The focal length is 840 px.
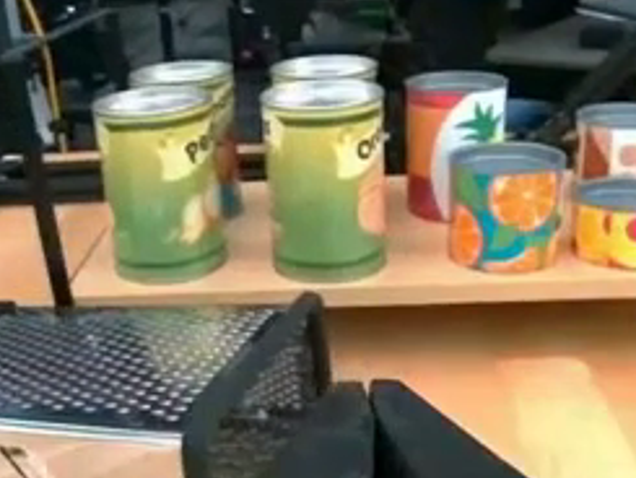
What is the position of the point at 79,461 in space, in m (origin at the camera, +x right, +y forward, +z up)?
(-0.088, 0.303, -0.082)

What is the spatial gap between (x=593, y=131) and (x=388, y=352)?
19.9 centimetres

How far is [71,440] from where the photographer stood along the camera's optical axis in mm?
302

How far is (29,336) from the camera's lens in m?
0.387

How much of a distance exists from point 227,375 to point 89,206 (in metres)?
0.472

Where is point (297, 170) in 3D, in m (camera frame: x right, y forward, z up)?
(-0.011, 0.438, 0.035)

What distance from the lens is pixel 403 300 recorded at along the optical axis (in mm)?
455

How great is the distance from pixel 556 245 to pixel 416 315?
0.101 meters

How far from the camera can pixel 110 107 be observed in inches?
17.92

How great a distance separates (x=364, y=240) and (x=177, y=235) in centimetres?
10.3

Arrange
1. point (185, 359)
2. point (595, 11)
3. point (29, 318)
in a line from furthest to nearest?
1. point (595, 11)
2. point (29, 318)
3. point (185, 359)

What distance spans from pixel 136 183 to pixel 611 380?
272 millimetres

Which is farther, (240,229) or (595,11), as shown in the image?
(595,11)

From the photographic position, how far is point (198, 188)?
1.517 ft

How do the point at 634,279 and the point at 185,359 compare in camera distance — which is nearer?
the point at 185,359

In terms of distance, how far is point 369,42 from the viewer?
67.4 centimetres

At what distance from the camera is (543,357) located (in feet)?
1.545

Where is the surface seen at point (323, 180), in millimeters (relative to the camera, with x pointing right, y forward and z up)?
(2, 437, 30)

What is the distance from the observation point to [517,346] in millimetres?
485

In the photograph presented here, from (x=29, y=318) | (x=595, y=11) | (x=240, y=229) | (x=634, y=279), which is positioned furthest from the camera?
(x=595, y=11)

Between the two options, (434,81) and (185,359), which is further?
(434,81)

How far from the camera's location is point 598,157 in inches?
21.40

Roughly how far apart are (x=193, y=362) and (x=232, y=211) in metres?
0.233
